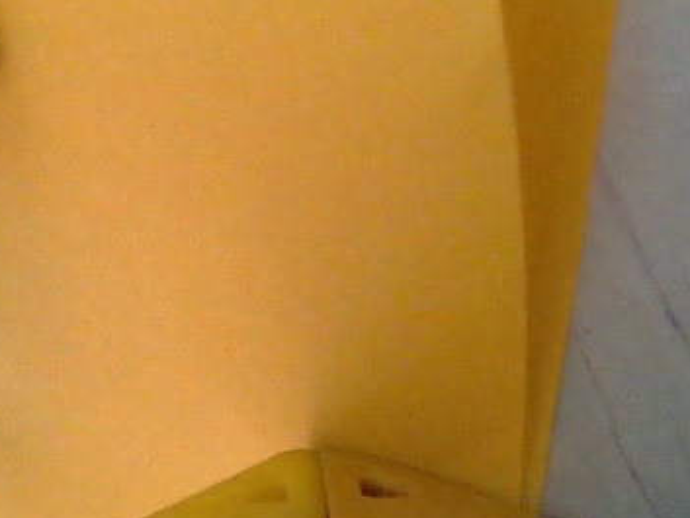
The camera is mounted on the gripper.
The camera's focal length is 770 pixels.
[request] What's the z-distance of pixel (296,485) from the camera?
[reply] 0.082m
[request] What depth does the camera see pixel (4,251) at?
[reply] 0.102m
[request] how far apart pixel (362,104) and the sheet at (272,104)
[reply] 0.009m
